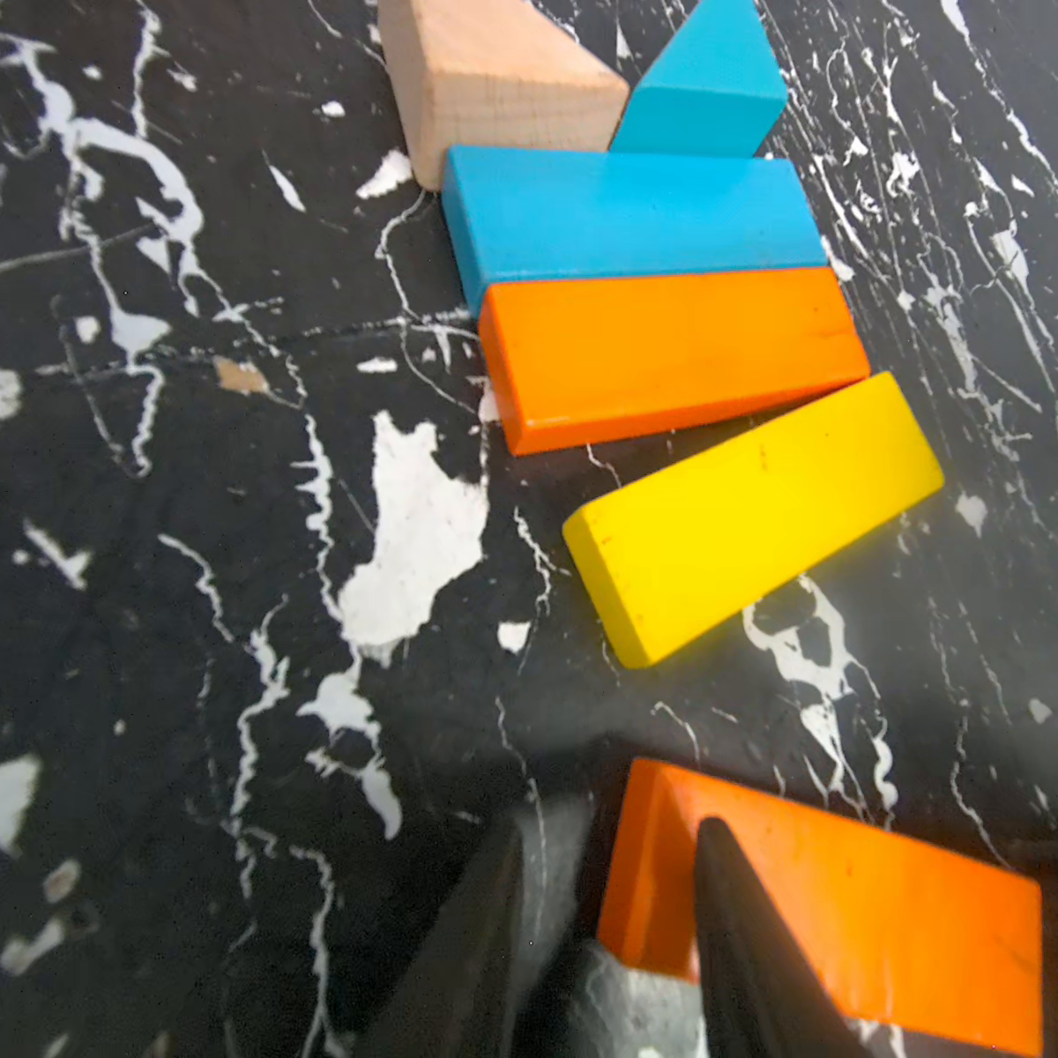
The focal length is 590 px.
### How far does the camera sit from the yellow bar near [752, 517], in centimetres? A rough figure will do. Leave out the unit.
12

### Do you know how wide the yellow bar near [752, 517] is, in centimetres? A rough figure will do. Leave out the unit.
3

